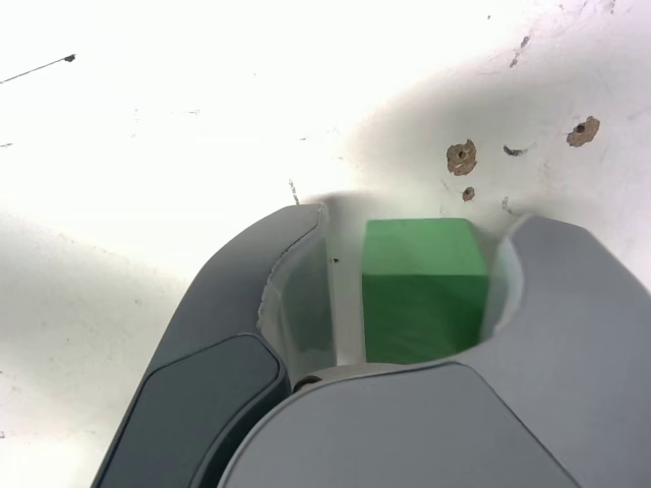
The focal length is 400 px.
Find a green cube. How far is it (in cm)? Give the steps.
Location: (422, 289)
Opposite edges: (362, 291), (487, 291)
Span in the image = 487 − 362 = 125 px
True span ≈ 3.8 cm
Distance = focal length × true span / span in the image = 400 × 3.8 / 125 = 12.2 cm
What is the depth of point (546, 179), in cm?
14.2
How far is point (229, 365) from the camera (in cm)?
7.1
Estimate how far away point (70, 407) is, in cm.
25.1
